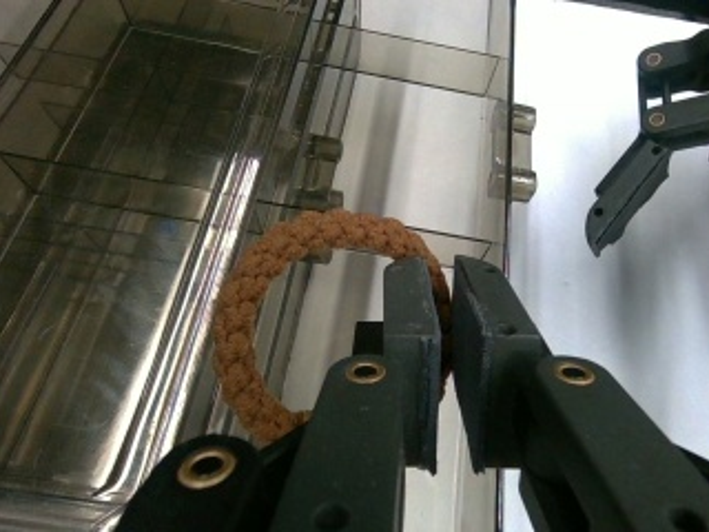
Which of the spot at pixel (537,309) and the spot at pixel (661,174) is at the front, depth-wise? spot at pixel (661,174)
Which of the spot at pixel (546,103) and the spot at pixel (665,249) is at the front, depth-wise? spot at pixel (665,249)
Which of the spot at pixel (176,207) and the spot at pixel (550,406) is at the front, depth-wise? spot at pixel (550,406)
